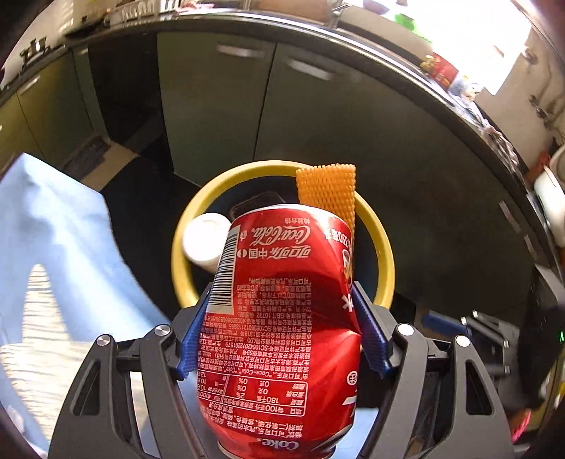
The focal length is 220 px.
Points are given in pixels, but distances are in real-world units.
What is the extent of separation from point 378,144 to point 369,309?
431 millimetres

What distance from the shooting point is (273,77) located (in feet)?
1.280

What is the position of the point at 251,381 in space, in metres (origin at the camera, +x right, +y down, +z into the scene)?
(-0.010, 0.051, 0.061)

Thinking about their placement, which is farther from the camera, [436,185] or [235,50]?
[436,185]

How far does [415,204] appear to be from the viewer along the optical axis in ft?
1.576

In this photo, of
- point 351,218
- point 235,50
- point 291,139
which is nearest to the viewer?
point 351,218

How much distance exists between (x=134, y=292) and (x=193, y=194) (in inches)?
31.30

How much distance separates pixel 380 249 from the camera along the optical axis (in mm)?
230

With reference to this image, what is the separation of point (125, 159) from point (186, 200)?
56.0cm

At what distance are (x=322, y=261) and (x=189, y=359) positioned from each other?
2.47 inches

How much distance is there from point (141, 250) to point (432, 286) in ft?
3.950

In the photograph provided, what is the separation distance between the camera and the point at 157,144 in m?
0.796

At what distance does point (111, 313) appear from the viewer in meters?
0.116

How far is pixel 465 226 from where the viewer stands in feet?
1.392

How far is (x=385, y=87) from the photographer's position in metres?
0.305

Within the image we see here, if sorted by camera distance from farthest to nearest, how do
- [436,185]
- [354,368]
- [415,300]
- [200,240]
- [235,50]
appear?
[415,300] > [436,185] > [235,50] > [200,240] > [354,368]

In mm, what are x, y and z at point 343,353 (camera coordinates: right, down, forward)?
(22, 41, 64)

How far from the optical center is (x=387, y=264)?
21.9 cm

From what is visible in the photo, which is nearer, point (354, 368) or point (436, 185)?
point (354, 368)

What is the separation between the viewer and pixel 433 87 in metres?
0.303

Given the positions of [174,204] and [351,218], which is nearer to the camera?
[351,218]

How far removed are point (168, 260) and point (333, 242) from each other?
0.852 metres

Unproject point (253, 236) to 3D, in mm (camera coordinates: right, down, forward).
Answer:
(-11, 2, 88)
